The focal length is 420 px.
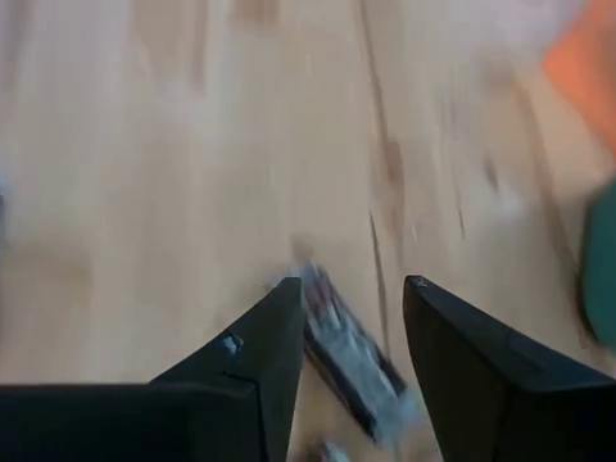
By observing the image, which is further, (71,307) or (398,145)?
(398,145)

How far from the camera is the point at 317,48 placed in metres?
0.251

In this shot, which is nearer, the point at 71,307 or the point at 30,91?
the point at 71,307

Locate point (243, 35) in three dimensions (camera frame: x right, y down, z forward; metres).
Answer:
(-0.037, -0.113, 0.241)

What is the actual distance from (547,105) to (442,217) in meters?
0.135

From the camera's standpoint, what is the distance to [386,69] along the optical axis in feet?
0.853

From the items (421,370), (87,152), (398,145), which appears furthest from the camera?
(398,145)

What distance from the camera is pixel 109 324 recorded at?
0.175 metres

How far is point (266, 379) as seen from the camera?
6.3 cm

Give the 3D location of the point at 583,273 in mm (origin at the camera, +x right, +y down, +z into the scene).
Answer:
(166, 26, 244)

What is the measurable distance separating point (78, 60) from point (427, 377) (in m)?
0.219

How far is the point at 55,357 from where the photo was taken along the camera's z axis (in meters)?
0.166

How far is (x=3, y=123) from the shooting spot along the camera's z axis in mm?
191

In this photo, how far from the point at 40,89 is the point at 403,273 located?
7.81 inches

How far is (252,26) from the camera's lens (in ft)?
0.802

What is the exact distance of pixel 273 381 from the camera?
0.069 metres

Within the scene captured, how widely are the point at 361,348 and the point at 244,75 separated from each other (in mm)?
157

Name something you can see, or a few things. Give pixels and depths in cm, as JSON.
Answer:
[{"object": "dark bar", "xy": [350, 354], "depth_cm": 18.6}]
